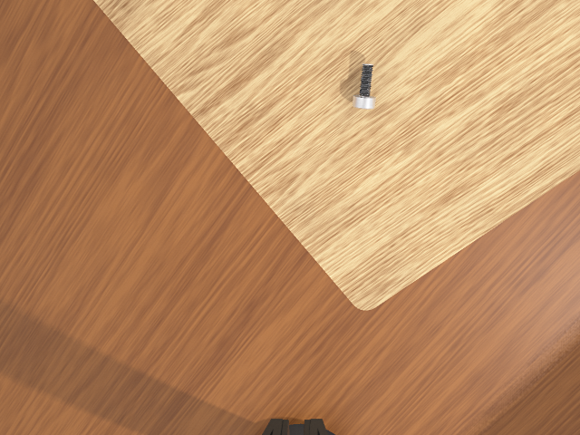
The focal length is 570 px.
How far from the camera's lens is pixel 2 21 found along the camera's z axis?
1.253 feet

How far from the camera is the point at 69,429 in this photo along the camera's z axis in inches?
19.40

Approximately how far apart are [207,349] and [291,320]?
7.3 cm

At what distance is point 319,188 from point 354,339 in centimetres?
12.8

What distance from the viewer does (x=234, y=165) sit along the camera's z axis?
1.332 feet

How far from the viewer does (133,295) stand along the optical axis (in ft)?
1.46

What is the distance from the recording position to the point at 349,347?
17.77 inches

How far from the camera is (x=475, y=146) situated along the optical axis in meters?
0.39

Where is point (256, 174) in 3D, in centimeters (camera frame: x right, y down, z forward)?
(-2.4, -3.1, 40.7)

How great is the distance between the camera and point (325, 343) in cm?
45.1

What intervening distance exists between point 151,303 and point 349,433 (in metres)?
0.20

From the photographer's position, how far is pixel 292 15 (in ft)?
1.21

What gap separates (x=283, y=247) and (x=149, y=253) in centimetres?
10.1

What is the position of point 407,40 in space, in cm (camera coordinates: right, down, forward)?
(7.7, -11.7, 37.0)
